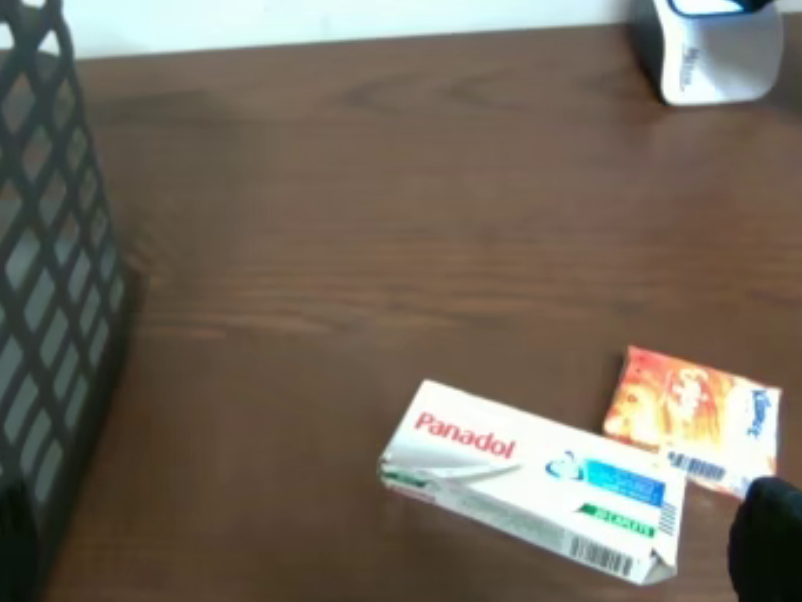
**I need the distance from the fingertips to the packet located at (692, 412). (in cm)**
roughly 29.4cm

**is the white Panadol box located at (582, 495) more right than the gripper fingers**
yes

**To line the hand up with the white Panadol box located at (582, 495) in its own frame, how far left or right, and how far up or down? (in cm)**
right: 8.6cm, down: 16.7cm

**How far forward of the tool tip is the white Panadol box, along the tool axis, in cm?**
roughly 17.7cm

